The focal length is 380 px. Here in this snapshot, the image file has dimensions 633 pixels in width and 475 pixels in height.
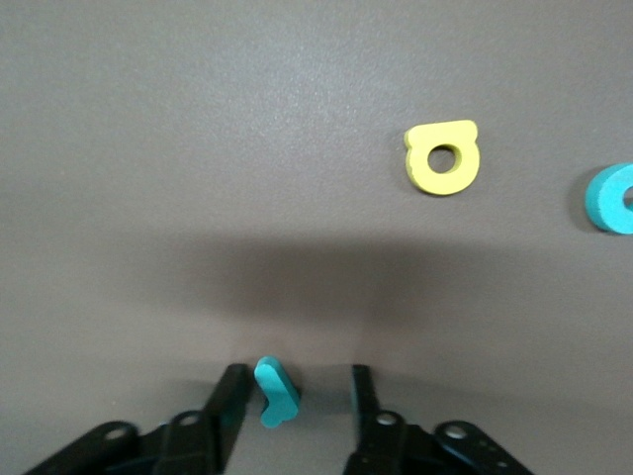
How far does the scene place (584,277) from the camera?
145mm

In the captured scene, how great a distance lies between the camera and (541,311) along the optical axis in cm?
14.7

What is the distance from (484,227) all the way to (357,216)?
4.8 cm

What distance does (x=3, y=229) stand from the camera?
14.8cm

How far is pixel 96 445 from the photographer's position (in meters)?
0.102

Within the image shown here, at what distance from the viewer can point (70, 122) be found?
0.141 metres

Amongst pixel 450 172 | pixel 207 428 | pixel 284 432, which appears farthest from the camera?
pixel 284 432

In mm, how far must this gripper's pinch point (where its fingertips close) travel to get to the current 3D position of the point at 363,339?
39

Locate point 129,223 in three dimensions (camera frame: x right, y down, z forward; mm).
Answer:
(-73, -7, 146)

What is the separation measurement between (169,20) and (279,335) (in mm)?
123

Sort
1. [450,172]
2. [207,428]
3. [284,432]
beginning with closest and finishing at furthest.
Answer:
[207,428], [450,172], [284,432]

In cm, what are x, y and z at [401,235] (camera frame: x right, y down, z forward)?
(3.1, -0.3, 14.5)

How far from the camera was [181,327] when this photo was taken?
0.498 ft

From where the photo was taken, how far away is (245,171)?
0.143m

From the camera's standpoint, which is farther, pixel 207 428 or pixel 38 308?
pixel 38 308

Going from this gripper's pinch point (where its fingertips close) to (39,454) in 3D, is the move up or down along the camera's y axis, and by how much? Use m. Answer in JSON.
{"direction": "down", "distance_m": 0.028}

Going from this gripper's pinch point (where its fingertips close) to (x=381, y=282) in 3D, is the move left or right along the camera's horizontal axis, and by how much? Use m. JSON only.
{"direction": "right", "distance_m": 0.034}

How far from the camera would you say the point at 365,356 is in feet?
0.498

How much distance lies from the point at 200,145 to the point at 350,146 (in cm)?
5.6

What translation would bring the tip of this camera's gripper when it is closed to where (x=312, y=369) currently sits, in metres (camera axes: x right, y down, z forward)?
(0.007, -0.011, -0.011)

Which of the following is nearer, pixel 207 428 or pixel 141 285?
pixel 207 428

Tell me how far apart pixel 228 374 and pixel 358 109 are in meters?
0.112

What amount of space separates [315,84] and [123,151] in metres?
0.076

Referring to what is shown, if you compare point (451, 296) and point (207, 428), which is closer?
point (207, 428)

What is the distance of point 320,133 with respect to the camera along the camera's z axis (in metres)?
0.140

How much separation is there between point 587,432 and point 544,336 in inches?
1.78

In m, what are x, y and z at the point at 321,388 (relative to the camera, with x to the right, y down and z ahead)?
(0.001, 0.059, 0.155)
